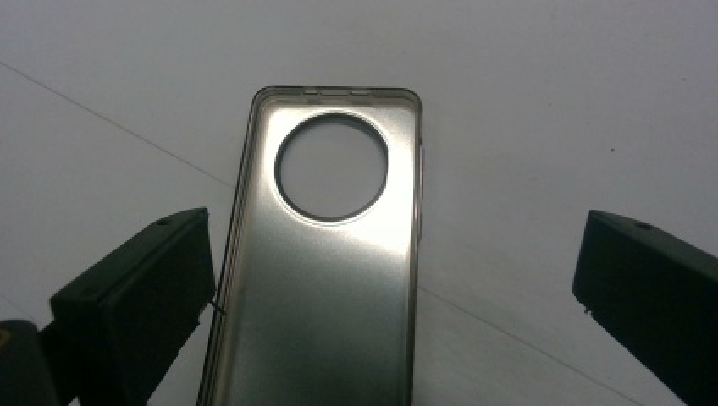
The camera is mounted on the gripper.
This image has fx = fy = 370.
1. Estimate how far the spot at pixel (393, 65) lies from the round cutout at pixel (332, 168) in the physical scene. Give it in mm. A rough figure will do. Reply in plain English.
About 65 millimeters.
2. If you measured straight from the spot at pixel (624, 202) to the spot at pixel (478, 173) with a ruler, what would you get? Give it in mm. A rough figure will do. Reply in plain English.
It comes to 63 millimeters.
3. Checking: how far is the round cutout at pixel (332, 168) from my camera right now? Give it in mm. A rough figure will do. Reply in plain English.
The depth is 174 millimeters.
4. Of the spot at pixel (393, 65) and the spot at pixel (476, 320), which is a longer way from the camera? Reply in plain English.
Probably the spot at pixel (393, 65).
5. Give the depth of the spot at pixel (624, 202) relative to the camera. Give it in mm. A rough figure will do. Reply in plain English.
About 159 millimeters.
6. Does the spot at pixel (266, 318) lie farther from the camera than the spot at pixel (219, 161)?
nope
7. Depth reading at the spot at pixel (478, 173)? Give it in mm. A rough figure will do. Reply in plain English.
168 millimeters.
